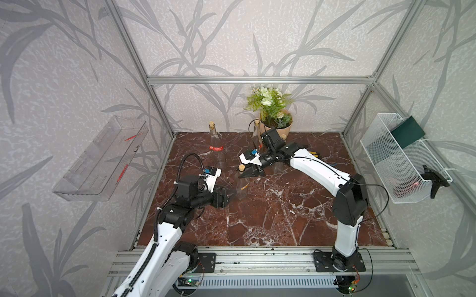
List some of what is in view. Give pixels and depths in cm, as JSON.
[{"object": "dark green card", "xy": [406, 133], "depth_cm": 74.2}, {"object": "green artificial plant", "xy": [272, 103], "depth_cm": 96.0}, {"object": "black spray bottle trigger", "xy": [438, 180], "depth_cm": 55.2}]
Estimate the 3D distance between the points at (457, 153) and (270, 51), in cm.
80.8
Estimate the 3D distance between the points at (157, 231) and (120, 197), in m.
0.45
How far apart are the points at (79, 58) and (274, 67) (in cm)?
77.6
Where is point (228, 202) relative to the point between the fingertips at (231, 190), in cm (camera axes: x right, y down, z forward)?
-0.2, 2.9, -7.4
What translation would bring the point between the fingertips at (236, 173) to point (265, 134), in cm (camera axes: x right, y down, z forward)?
11.1, -15.3, -5.2
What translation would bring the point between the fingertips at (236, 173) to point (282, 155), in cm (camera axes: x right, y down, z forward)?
16.4, -7.7, -10.3
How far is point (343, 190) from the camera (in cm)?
47.9
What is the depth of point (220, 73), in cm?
95.7
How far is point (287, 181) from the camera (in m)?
1.00
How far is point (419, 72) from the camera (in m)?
0.73
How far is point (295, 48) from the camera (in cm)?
86.3
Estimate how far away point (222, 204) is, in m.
0.66
